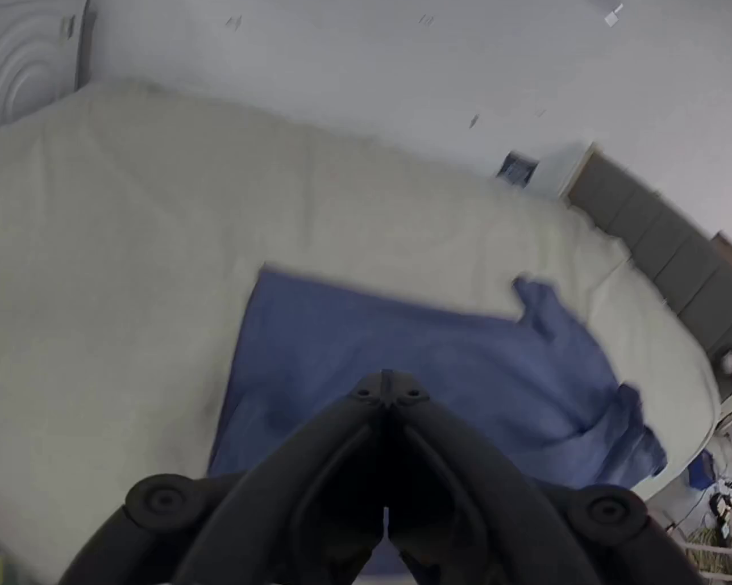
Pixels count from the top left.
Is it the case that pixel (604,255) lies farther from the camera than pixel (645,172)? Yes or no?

no

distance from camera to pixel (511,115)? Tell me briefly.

Along the camera's viewing axis, pixel (511,115) is 1079 millimetres out.

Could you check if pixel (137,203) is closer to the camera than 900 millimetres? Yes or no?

yes

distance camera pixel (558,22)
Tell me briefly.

Along the camera's viewing axis, pixel (558,22) is 786 millimetres out.

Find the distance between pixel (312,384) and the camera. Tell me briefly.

The z-distance from the camera to pixel (312,384) is 328 millimetres.

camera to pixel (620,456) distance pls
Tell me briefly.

Along the camera's viewing axis, pixel (620,456) is 324 millimetres out.

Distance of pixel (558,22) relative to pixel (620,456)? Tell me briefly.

The vector from pixel (620,456) to pixel (558,22) has a length of 1423 millimetres.

